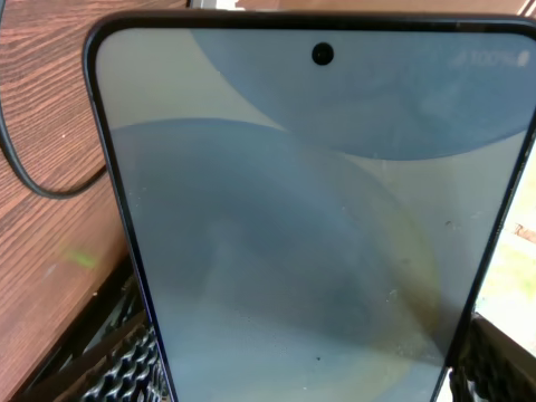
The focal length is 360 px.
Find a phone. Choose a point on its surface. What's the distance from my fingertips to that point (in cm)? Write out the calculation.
Where the fingertips would meet: at (288, 329), depth ≈ 9.5 cm
Phone: at (317, 135), depth ≈ 6.4 cm
Ahead = object depth - fingertip depth = 6.4 - 9.5 = -3.1 cm
Right of the fingertips ≈ 0.5 cm
Down from the fingertips ≈ -4.5 cm
Distance = √(ahead² + right² + down²) = √((-3.1)² + 0.5² + (-4.5)²) = 5.5 cm
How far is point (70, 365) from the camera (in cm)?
6.7
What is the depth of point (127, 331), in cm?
8.0
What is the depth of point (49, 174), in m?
0.24
